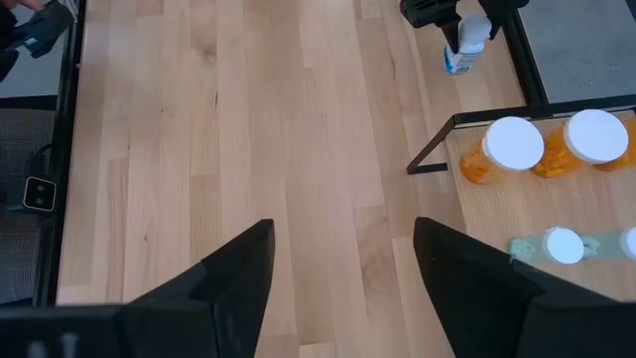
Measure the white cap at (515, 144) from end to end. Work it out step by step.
Actual size ≈ 4.6 cm
Endpoints: (487, 130), (541, 157)
Size in pixels = sqrt((541 - 487)^2 + (157 - 130)^2) = 60 px
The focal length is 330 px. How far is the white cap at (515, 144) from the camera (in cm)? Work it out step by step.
Distance = focal length * actual size / size in pixels = 330 * 4.6 / 60 = 25.3 cm
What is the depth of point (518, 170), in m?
0.255
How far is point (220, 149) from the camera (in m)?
0.494
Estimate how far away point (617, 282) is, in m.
0.291
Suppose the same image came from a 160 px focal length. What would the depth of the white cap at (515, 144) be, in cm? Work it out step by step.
Distance = focal length * actual size / size in pixels = 160 * 4.6 / 60 = 12.3 cm
